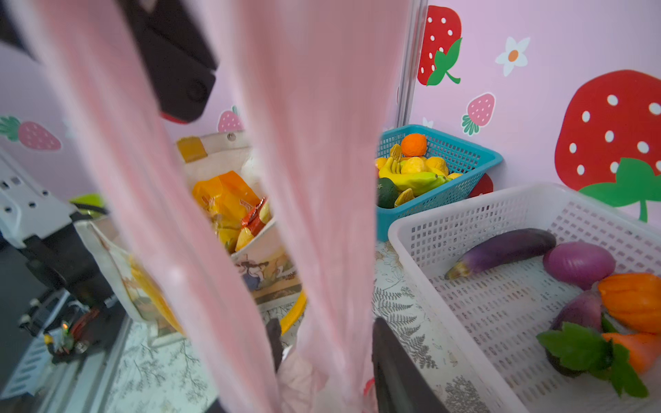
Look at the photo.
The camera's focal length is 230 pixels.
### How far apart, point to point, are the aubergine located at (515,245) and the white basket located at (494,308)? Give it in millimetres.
Approximately 112 millimetres.

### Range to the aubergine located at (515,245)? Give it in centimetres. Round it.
Somewhere near 39 centimetres.

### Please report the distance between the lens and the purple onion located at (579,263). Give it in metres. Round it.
The depth is 0.33 metres.

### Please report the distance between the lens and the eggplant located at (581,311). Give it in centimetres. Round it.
I'd say 30 centimetres.

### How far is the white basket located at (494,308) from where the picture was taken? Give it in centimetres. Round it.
It's roughly 34 centimetres from the lens.

